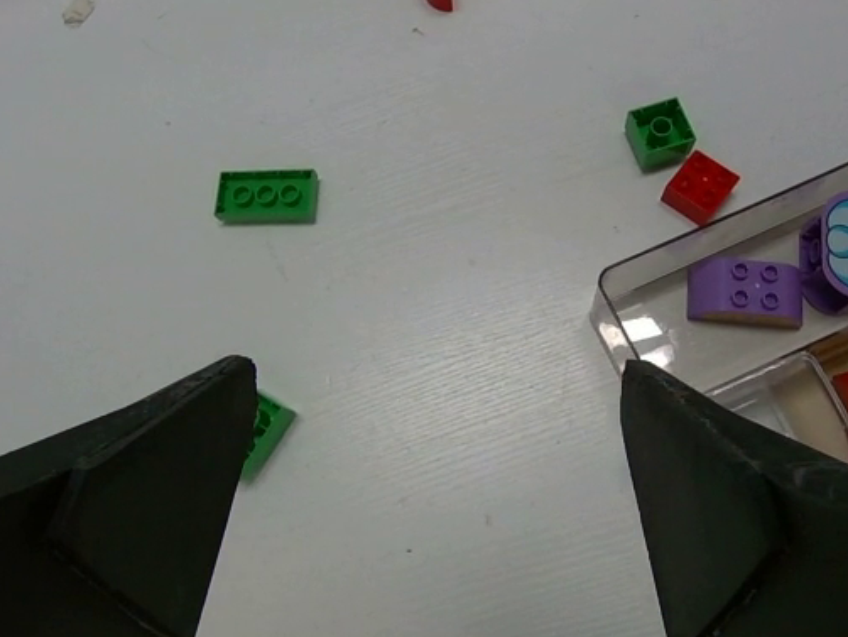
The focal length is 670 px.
Query: If the items were listed from top to bottom as they appear in the image, would the small green brick near (252, 196) come before the long green brick near (274, 419)?
Result: yes
Query: If y grows downward from the top of the photo, does the long green brick near (274, 419) have a smaller y than the small green brick near (252, 196)?
Result: no
Query: On which side should I place a label so it sits over the small green brick near (252, 196), right or left?
Result: left
